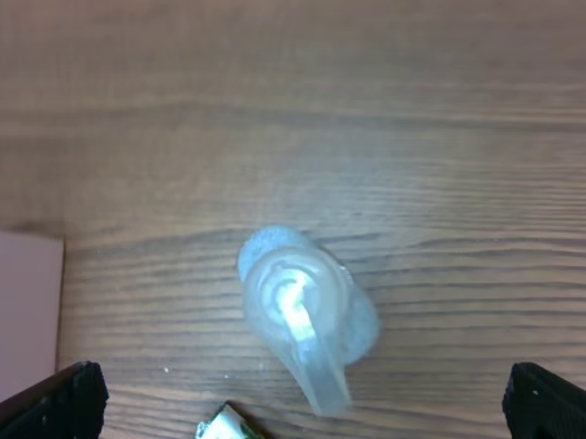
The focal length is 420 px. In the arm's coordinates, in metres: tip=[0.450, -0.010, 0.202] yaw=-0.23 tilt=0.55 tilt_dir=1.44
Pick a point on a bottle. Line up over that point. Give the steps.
Bottle: at (309, 311)
Where the gripper would land: (312, 336)
Error right in the picture ≈ -0.002 m
Error up in the picture ≈ 0.012 m
Picture right, in the arm's axes = (cos(yaw), sin(yaw)) = (cos(-0.23), sin(-0.23)) = (0.974, -0.228)
Picture up, in the arm's axes = (-sin(yaw), cos(yaw)) = (0.228, 0.974)
Move = error right * picture right + error up * picture up = -0.002 * (0.974, -0.228) + 0.012 * (0.228, 0.974) = (0.001, 0.012) m
Goal = tip + move = (0.450, -0.010) + (0.001, 0.012) = (0.451, 0.002) m
Distance to move = sqrt(0.001^2 + 0.012^2) = 0.012 m
Lined up to begin with (within 0.02 m)? 0.012 < 0.02, so yes
